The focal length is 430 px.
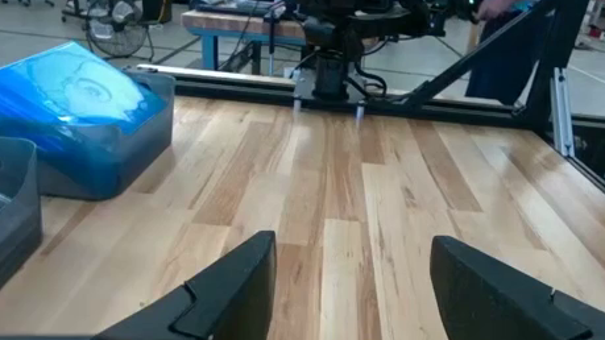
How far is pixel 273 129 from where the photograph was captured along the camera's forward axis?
2.121ft

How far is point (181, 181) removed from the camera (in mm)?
483

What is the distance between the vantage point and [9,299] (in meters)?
0.310

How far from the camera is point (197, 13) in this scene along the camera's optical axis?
1781mm

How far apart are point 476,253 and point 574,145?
2.239 ft

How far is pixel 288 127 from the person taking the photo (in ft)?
2.174

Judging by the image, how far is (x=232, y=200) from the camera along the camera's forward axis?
1.494 feet

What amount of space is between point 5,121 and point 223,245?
0.745 ft

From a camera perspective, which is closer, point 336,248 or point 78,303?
point 78,303

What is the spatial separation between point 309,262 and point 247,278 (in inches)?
11.76

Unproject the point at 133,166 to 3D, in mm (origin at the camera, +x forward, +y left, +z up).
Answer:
(465, 180, 3)

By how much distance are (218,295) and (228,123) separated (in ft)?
1.969

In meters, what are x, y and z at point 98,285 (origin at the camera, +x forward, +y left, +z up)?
(0.329, 0.155, -0.088)

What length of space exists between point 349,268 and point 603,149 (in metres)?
0.613

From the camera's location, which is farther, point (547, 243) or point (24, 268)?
point (547, 243)

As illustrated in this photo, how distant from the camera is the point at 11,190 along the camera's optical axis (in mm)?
352

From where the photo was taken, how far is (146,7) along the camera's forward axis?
507.1 centimetres

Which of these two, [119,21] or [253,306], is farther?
[119,21]

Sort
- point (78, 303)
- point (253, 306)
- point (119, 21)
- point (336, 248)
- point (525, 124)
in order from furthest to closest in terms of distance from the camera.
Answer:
point (119, 21)
point (525, 124)
point (336, 248)
point (78, 303)
point (253, 306)

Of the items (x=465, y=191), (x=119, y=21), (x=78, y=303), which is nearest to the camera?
(x=78, y=303)

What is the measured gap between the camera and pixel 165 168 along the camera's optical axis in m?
0.510

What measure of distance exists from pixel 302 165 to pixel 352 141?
115 mm

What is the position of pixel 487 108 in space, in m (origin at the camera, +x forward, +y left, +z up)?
(0.754, -0.332, 0.110)
